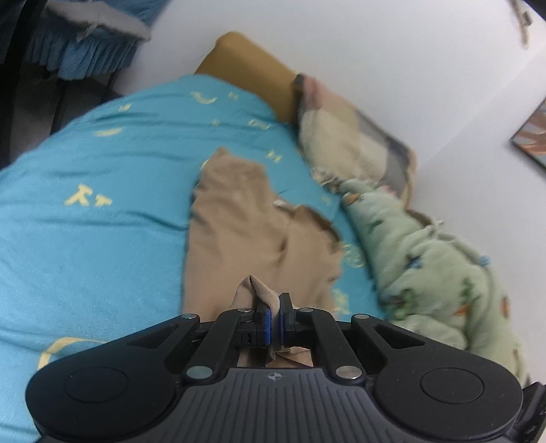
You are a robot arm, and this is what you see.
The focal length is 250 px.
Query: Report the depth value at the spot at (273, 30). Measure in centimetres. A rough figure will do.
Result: approx. 76 centimetres
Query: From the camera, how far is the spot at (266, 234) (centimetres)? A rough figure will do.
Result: approx. 32 centimetres
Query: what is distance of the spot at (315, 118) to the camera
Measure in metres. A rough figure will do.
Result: approx. 0.75 metres
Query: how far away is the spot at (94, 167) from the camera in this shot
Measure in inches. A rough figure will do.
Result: approx. 9 inches
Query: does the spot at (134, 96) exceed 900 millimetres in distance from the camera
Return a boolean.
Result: false
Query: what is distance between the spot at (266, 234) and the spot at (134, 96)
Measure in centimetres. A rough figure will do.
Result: approx. 36 centimetres
